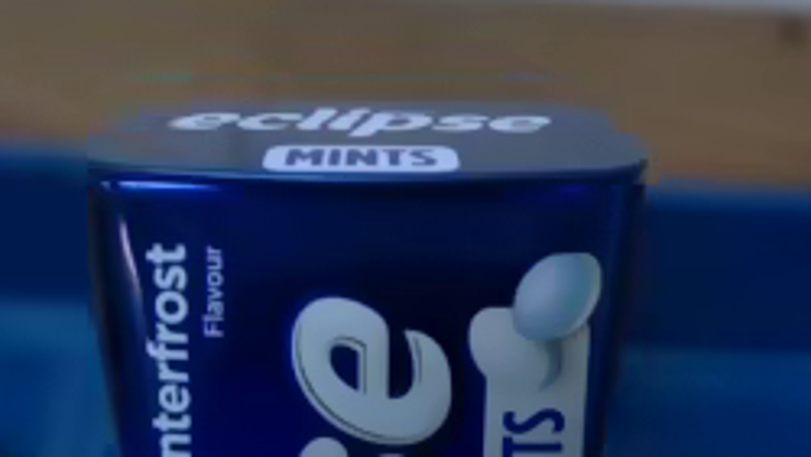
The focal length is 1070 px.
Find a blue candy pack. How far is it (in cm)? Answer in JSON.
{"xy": [368, 254], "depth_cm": 6.2}
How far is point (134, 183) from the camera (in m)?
0.061
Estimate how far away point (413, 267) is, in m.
0.062
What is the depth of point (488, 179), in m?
0.061
